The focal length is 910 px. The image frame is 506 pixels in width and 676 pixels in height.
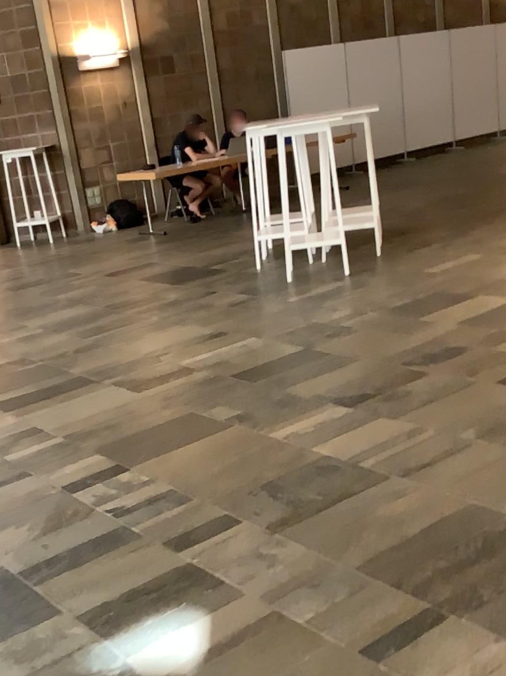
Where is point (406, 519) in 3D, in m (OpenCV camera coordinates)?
(0.54, 0.63, 3.16)

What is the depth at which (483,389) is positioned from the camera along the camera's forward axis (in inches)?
168

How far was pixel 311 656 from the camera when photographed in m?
2.44

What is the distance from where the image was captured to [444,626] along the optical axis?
2499 mm

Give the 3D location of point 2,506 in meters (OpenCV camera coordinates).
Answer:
(-1.03, 0.69, 3.66)

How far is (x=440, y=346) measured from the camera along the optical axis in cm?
495

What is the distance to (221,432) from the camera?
165 inches

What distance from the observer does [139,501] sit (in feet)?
11.7

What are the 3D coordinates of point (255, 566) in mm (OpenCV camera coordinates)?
(10, 754, 2960)

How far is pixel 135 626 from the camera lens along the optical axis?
2679 mm

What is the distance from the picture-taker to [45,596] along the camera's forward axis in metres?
2.91

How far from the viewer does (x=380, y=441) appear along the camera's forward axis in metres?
3.86
